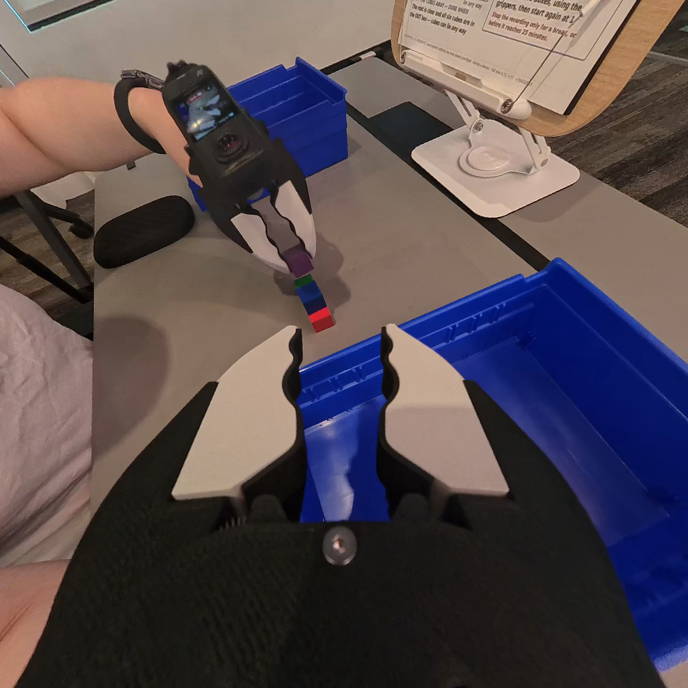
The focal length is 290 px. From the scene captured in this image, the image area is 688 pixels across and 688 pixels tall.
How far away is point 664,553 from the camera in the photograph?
19.0cm

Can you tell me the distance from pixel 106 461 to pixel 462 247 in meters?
0.517

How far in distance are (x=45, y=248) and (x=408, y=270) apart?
2.697 m

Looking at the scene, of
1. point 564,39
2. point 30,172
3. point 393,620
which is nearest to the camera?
point 393,620

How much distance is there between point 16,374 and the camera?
1.011ft

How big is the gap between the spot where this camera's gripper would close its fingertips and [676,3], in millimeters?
331

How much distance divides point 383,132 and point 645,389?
0.589 meters

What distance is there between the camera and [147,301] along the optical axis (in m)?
0.451

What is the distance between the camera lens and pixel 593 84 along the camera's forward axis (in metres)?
0.245

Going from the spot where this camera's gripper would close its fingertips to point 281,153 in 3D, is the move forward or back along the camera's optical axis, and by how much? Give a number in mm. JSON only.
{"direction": "forward", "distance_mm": 119}

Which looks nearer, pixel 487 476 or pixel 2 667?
pixel 487 476

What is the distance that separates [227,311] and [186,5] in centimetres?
284.6

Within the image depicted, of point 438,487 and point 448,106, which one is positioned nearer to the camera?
point 438,487

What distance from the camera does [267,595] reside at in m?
0.045

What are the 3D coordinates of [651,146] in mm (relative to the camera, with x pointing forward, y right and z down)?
(1429, 1524, -980)

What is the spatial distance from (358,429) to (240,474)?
0.243 metres

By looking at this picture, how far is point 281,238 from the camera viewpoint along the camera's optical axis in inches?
18.31

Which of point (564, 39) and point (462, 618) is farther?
point (564, 39)

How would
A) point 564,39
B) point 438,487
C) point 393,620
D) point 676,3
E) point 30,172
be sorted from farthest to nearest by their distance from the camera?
1. point 30,172
2. point 564,39
3. point 676,3
4. point 438,487
5. point 393,620

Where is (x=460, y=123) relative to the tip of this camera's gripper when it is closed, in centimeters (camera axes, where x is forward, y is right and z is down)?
(39.0, 21.7, -40.3)

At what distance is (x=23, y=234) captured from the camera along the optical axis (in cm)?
210.3

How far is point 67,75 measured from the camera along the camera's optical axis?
1.948 meters

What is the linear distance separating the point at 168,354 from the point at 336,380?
274 millimetres

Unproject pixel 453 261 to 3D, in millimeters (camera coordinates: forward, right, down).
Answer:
(386, 146, -110)

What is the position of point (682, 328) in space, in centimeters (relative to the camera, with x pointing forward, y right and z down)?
(29.4, 34.4, -1.6)

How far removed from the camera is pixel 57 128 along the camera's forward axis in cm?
32.0

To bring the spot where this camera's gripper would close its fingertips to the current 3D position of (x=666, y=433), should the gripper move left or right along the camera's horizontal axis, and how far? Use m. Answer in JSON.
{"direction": "right", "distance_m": 0.231}
